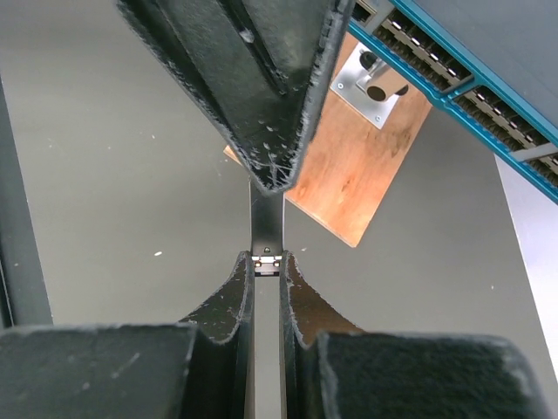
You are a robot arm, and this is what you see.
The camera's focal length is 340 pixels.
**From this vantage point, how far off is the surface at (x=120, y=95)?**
40.8 cm

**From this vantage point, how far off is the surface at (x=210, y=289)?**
41.4 cm

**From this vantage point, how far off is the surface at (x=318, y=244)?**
46.6 cm

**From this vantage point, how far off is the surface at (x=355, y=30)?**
20.7 cm

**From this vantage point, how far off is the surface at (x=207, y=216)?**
42.4 cm

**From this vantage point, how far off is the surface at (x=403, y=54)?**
20.7 cm

